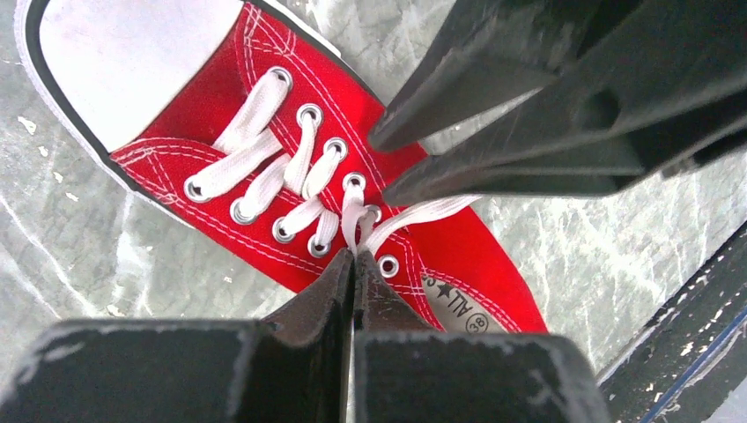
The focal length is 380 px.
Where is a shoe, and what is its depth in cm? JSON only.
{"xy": [218, 107], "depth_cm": 12.6}
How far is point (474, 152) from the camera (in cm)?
10.3
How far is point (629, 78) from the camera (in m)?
0.069
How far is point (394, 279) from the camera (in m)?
0.153
